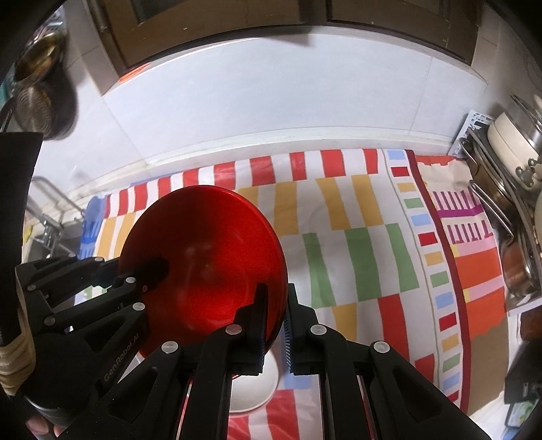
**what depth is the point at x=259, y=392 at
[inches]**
About 8.7 inches.

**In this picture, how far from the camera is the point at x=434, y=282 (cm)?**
25.6 centimeters or so.

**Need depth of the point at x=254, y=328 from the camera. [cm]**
Estimated at 8.1 centimeters.

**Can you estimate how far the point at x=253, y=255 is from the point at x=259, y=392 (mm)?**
Roughly 216 millimeters in a straight line.

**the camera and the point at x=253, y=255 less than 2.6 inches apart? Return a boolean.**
false

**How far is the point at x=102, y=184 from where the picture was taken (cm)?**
Estimated at 41.0 centimeters.

